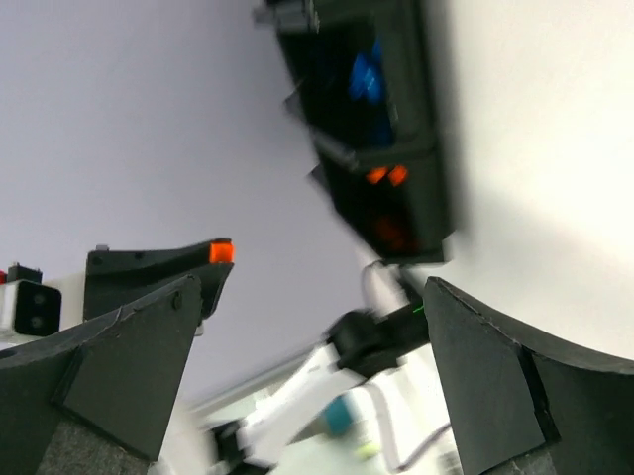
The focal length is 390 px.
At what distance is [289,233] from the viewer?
78.0 cm

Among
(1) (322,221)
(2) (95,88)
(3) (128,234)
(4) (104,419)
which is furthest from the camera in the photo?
(1) (322,221)

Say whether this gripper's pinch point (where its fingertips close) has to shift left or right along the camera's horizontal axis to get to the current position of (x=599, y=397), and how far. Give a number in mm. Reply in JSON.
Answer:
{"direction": "right", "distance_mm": 43}

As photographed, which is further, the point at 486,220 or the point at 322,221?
the point at 322,221

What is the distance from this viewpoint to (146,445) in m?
0.10

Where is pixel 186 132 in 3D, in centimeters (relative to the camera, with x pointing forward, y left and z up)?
(63.2, 22.5, 16.8)

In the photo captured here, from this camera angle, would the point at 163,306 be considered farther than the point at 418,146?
No

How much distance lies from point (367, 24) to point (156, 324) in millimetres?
354

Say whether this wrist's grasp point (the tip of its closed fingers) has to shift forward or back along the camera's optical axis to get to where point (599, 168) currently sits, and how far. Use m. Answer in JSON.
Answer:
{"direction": "forward", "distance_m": 0.052}

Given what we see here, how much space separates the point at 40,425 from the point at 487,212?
31.8cm

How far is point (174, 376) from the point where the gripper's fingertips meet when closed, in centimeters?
5.7

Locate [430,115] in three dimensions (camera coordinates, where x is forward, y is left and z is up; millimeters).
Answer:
(310, -85, 96)

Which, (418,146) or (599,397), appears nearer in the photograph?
(599,397)

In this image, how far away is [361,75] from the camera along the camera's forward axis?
1.262 ft

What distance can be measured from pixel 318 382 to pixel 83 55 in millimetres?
561

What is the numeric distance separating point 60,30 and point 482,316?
655 millimetres

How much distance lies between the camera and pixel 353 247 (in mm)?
847

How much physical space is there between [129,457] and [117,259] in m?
0.26

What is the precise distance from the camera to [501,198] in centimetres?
29.4

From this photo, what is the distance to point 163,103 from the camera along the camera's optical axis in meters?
0.60

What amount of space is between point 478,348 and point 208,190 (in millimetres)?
650

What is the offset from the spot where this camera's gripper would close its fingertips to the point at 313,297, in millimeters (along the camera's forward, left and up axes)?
(728, 20, -122)

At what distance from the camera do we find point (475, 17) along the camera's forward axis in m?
0.24

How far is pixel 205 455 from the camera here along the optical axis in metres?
0.53

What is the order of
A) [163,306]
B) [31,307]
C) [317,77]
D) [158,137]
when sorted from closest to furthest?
[163,306]
[31,307]
[317,77]
[158,137]

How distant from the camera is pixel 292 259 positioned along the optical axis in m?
0.81

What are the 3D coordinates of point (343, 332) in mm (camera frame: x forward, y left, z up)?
(540, -26, -134)
